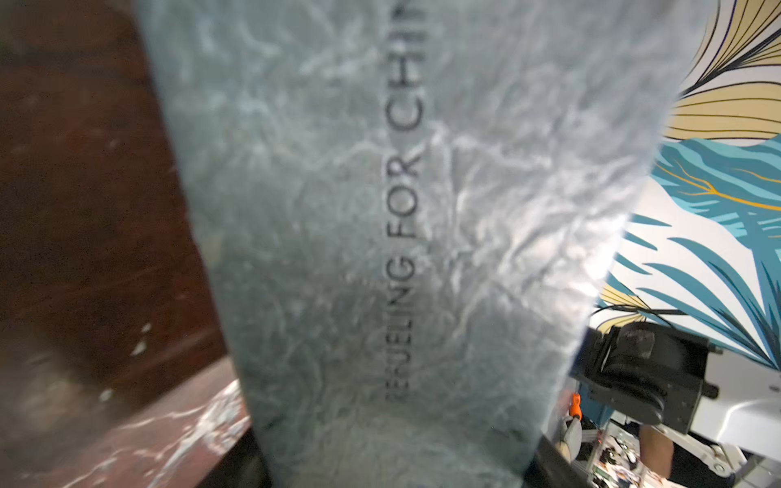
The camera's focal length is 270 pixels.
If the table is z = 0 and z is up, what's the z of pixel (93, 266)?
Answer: ~0.000m
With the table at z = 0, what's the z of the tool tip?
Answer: ~0.053m
